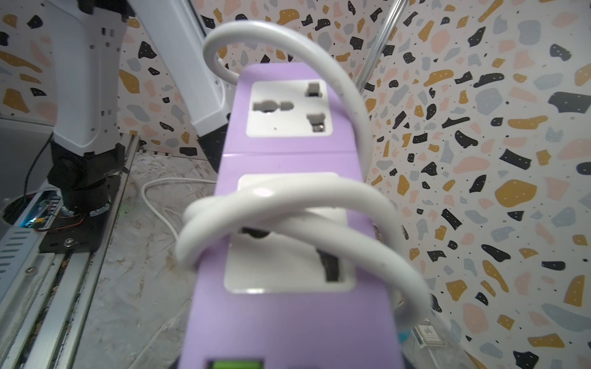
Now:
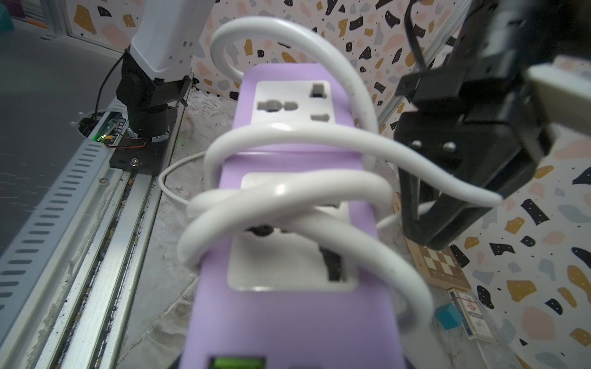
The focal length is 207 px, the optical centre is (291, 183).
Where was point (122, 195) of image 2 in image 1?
[54, 281]
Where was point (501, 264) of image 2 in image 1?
[439, 269]
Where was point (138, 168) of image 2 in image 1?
[73, 248]
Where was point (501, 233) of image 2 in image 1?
[433, 241]
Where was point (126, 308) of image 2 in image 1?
out of view
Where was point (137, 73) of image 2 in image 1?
[68, 157]
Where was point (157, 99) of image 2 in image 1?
[94, 175]
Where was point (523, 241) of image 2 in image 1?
[449, 245]
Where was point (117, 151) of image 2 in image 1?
[49, 234]
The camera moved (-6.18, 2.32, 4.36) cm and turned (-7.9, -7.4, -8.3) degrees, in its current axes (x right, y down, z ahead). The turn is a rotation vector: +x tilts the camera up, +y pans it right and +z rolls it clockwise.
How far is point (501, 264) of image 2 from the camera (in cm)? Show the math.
Match in image 1: (439, 269)
Lens distortion: small
Without the rotation = (439, 269) rotated by (7.9, 7.4, 8.3) degrees = (460, 267)
Parallax in x = 460 - 501 = -41 px
Pixels from centre = 460 - 291 = 169 px
Depth = (focal length * move right - pixels from centre * move ahead) / parallax = (207 * (-6.18) - 169 * 4.36) / (-41) = (-1279.26 - 736.84) / (-41) = -2016.1 / (-41) = 49.2 cm
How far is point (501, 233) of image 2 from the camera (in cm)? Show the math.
Match in image 1: (433, 241)
Lens distortion: small
Without the rotation = (433, 241) rotated by (7.9, 7.4, 8.3) degrees = (461, 238)
Parallax in x = 461 - 501 = -40 px
Pixels from centre = 461 - 291 = 170 px
Depth = (focal length * move right - pixels from centre * move ahead) / parallax = (207 * (-6.18) - 170 * 4.36) / (-40) = (-1279.26 - 741.2) / (-40) = -2020.46 / (-40) = 50.5 cm
